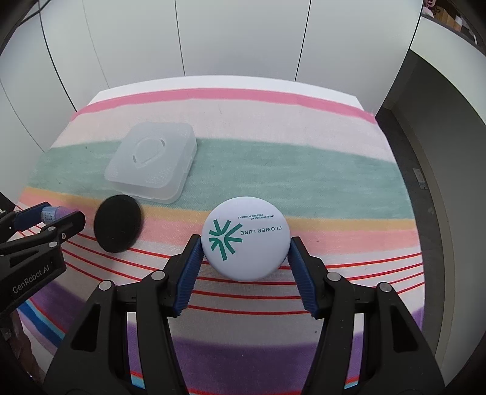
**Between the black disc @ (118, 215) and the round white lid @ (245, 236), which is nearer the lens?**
round white lid

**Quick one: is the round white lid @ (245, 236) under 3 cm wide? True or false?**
False.

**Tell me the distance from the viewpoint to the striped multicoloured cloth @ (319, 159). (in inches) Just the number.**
7

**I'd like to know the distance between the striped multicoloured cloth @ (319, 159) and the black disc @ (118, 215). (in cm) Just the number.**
21

